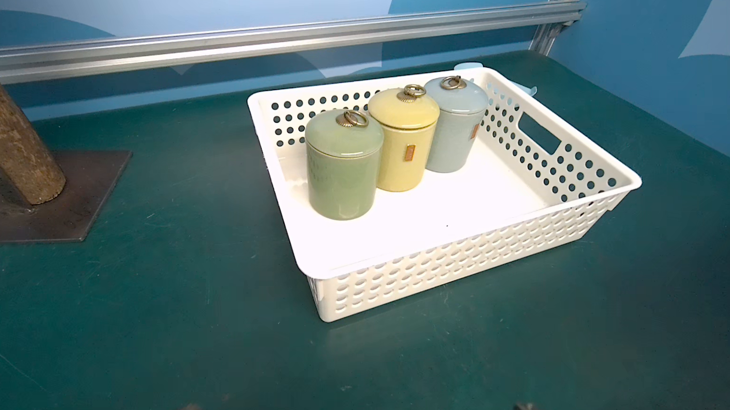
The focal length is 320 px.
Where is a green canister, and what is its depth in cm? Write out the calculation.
Location: (343, 139)
Endpoints: (307, 164), (379, 164)
Size in the image = 379 - 307 = 72 px
Real size ≈ 7.3 cm
Depth = focal length · real size / size in the image = 320 · 7.3 / 72 = 32.4 cm
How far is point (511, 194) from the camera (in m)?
0.395
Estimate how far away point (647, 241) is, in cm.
36.1
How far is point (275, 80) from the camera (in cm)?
54.7
